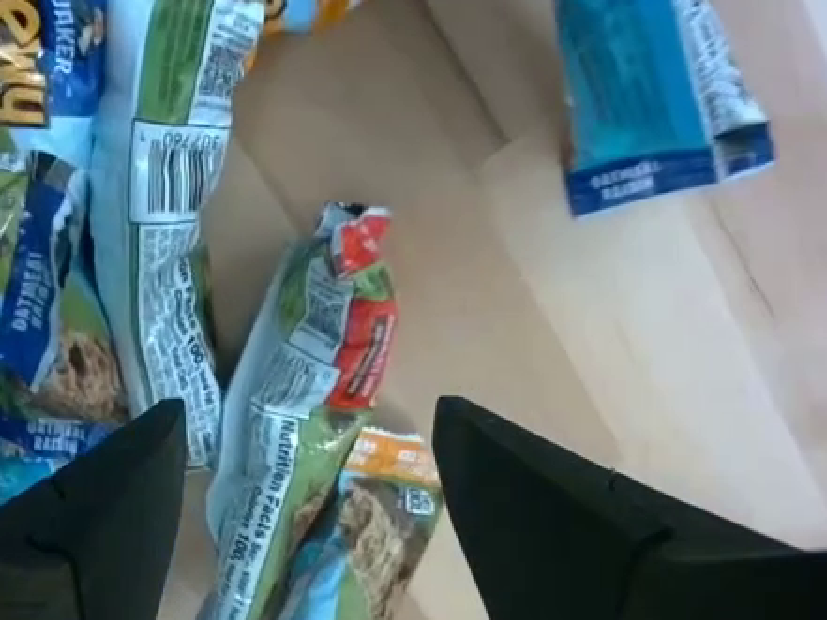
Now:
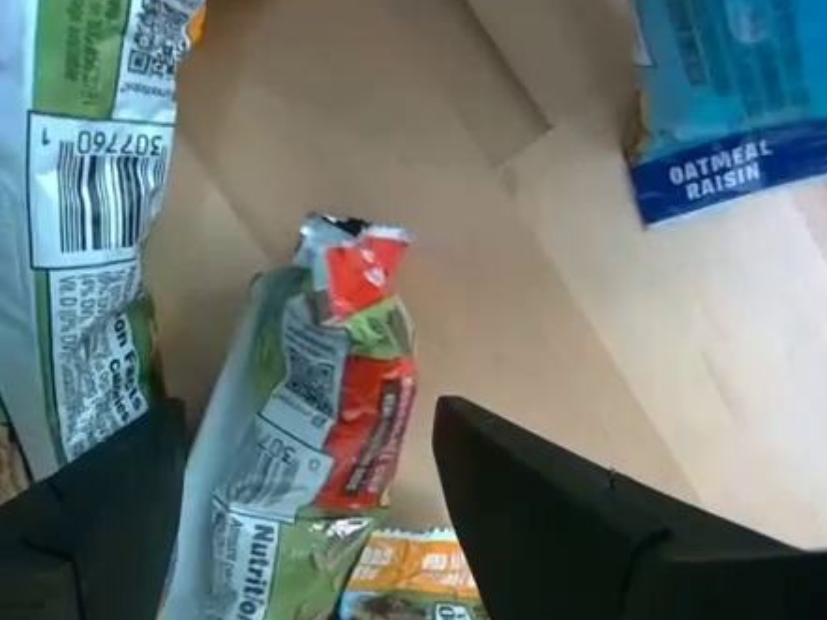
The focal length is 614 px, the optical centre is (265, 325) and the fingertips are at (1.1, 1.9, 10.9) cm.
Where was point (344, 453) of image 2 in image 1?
[347, 368]
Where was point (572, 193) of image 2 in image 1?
[523, 191]
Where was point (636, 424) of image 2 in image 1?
[561, 365]
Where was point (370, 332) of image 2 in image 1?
[368, 283]
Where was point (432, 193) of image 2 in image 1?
[419, 186]
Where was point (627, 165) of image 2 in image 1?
[564, 173]
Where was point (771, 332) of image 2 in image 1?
[662, 299]
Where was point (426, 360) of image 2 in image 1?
[409, 307]
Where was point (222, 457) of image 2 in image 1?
[258, 373]
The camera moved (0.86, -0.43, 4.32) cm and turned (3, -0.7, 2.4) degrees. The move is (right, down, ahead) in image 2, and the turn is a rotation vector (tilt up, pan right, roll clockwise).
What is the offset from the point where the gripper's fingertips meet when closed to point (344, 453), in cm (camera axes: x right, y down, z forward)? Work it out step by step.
In image 1: (347, 368)
Lens distortion: small
With the camera's turn undone = (347, 368) rotated by (-3, 0.7, -2.4) degrees = (357, 397)
Disparity in y = 397 - 453 = -56 px
Pixels from centre = 397 - 325 = 72 px
Depth = (focal length * move down - pixels from centre * move ahead) / disparity = (614 * (-0.43) - 72 * 4.32) / (-56) = (-264.02 - 311.04) / (-56) = -575.06 / (-56) = 10.3 cm
Right of the camera = (x - centre x) * depth / focal length = (344 - 265) * 10.3 / 614 = 1.3 cm
Down from the camera = (y - centre y) * depth / focal length = (453 - 325) * 10.3 / 614 = 2.1 cm
Offset = (right, down, depth) - fingertips = (1.3, 2.1, 10.3) - (1.1, 1.9, 10.9) = (0.2, 0.2, -0.6) cm
Would closing now pinch that exact spot? yes
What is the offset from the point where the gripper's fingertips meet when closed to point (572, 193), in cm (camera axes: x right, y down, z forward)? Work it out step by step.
In image 1: (523, 191)
Lens distortion: small
With the camera's turn undone = (523, 191) rotated by (-3, 0.7, -2.4) degrees = (524, 213)
Disparity in x = 524 - 572 = -48 px
Pixels from centre = 524 - 265 = 259 px
Depth = (focal length * move right - pixels from centre * move ahead) / disparity = (614 * 0.86 - 259 * 4.32) / (-48) = (528.04 - 1118.88) / (-48) = -590.84 / (-48) = 12.3 cm
Right of the camera = (x - centre x) * depth / focal length = (572 - 265) * 12.3 / 614 = 6.2 cm
Down from the camera = (y - centre y) * depth / focal length = (193 - 325) * 12.3 / 614 = -2.6 cm
Offset = (right, down, depth) - fingertips = (6.2, -2.6, 12.3) - (1.1, 1.9, 10.9) = (5.1, -4.5, 1.4) cm
Would closing now pinch that exact spot? no
